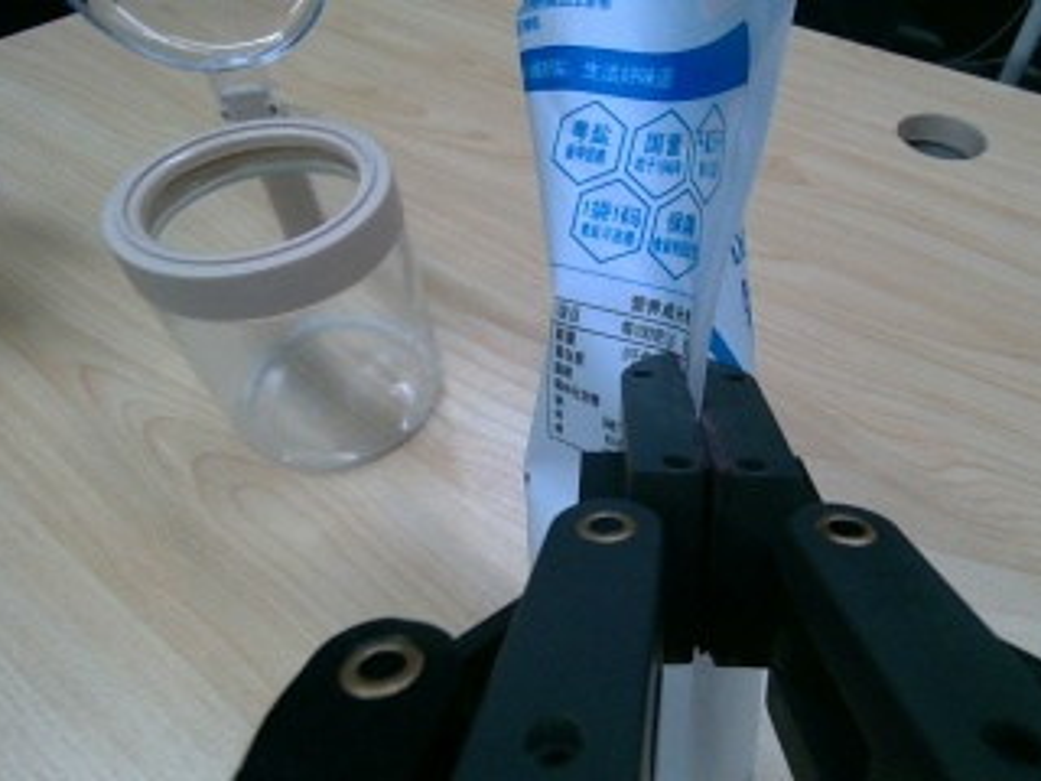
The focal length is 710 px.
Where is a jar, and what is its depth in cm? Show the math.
Location: (252, 222)
Opposite edges: (213, 131), (375, 454)
Apparent size = sqrt((375 - 213)^2 + (454 - 131)^2) = 361 px
Physical size ≈ 11.4 cm
Distance = focal length * physical size / apparent size = 710 * 11.4 / 361 = 22.4 cm
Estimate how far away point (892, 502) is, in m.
0.243
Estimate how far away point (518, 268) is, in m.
0.319
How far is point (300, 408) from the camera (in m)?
0.220
